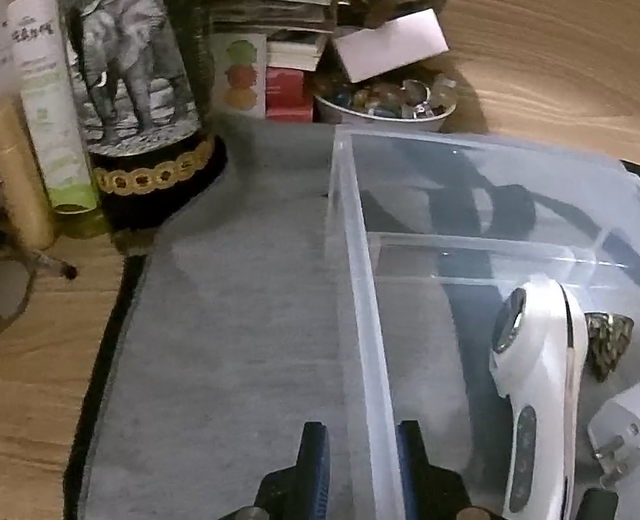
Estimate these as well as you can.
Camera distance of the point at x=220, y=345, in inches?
about 7.4 inches
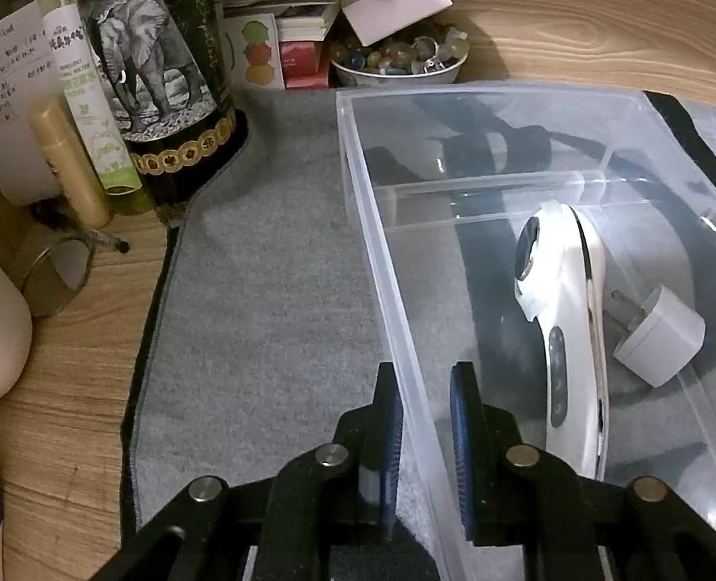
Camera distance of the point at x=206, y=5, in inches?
about 6.3 inches
